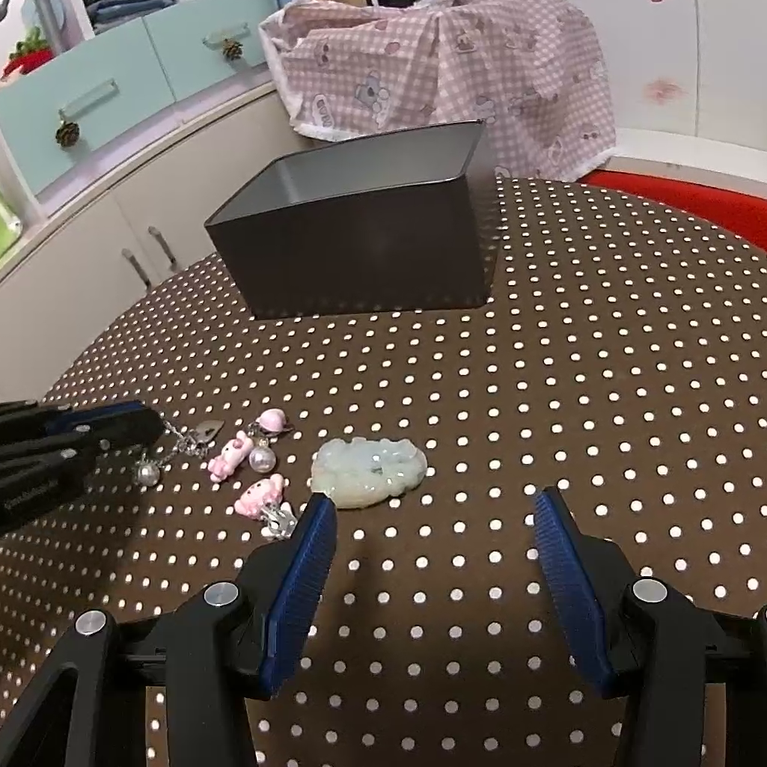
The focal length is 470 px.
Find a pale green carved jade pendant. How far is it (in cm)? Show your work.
Position in the image: (368, 471)
Endpoints: (310, 476), (427, 469)
Size in pixels = √((427 - 310)² + (476 - 469)²) = 117 px
Actual size ≈ 4.4 cm
Distance = focal length × actual size / size in pixels = 470 × 4.4 / 117 = 17.7 cm
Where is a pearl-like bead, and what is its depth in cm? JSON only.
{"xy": [148, 473], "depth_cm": 19.0}
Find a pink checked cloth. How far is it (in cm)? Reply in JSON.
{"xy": [438, 53], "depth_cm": 64.1}
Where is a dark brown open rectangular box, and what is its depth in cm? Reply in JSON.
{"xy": [355, 225], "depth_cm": 19.9}
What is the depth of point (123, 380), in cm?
26.1
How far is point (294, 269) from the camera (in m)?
0.23
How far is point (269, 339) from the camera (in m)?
0.25
